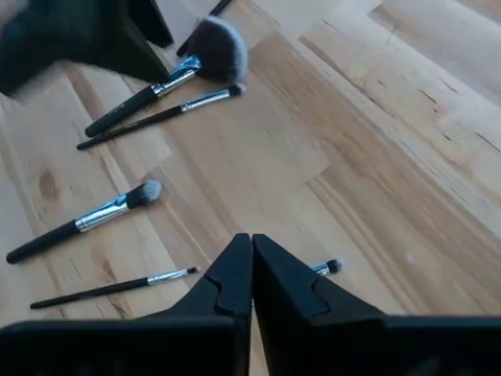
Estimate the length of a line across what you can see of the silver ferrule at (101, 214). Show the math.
Actual span ≈ 4.4 cm
Endpoints: (76, 227), (125, 203)
Apparent span = √((125 − 76)² + (227 − 203)²) = 55 px
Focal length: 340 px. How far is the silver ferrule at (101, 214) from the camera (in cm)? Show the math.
Depth = focal length × actual span / apparent span = 340 × 4.4 / 55 = 27.2 cm
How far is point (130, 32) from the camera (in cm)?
19.2
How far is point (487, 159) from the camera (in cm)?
19.5
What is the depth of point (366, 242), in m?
0.20
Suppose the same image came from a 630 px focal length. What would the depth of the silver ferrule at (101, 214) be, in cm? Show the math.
Depth = focal length × actual span / apparent span = 630 × 4.4 / 55 = 50.4 cm
